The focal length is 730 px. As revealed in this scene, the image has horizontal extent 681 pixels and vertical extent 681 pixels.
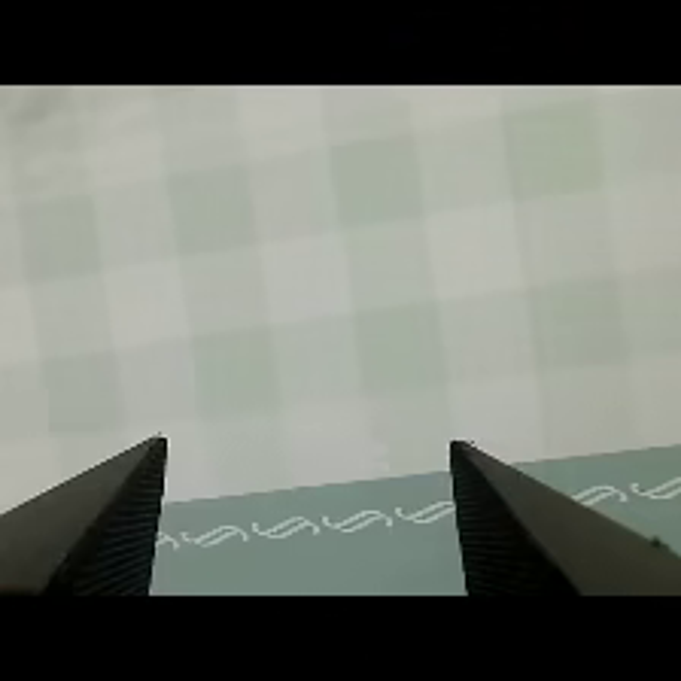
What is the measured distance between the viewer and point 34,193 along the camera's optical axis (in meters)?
0.35

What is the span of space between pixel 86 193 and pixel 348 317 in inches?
5.49

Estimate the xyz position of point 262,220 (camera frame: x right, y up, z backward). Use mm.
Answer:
(-25, 61, -337)

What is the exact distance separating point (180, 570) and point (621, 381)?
0.727 ft

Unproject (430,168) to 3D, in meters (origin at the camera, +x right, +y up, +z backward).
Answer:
(0.050, 0.082, -0.324)

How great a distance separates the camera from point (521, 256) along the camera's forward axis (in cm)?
32.1

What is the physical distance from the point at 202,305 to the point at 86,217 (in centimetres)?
7.1

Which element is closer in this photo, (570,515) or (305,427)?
(570,515)

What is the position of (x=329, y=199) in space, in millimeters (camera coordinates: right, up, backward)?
(6, 70, -332)

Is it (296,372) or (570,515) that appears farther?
(296,372)

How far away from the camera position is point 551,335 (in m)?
0.32

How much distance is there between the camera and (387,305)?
331mm

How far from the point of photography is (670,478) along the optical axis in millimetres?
318

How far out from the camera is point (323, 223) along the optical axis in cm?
33.3

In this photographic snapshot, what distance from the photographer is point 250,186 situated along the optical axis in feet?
1.10

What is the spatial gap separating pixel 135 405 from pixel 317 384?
3.53 inches

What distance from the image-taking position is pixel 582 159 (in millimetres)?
314

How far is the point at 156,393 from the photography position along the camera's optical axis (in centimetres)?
35.0

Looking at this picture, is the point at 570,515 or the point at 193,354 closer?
the point at 570,515

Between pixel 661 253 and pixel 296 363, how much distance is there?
16.6cm

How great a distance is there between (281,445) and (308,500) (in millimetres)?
29
